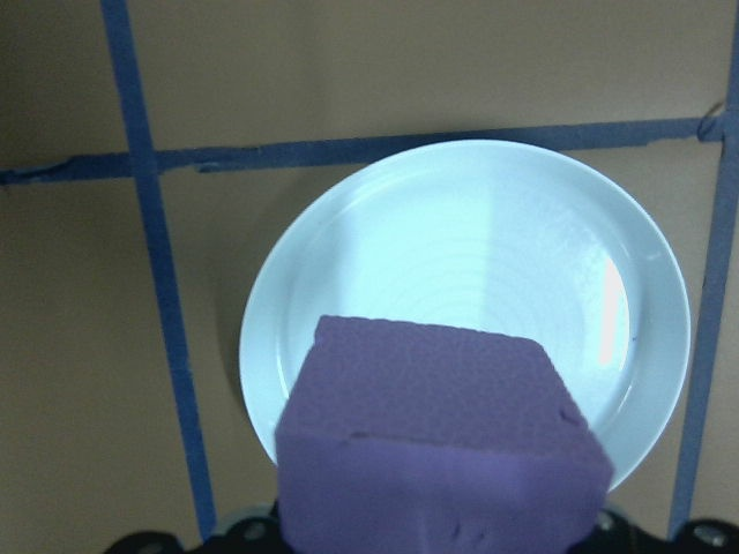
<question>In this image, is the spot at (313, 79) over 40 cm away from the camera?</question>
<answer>no</answer>
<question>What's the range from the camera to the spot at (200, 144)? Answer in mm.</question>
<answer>221</answer>
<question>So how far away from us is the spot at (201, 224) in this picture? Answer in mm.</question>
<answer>232</answer>
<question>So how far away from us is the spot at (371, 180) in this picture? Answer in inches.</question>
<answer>8.6</answer>
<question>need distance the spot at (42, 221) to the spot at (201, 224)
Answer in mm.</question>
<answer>69</answer>
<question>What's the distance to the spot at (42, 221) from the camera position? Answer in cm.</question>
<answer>23.0</answer>
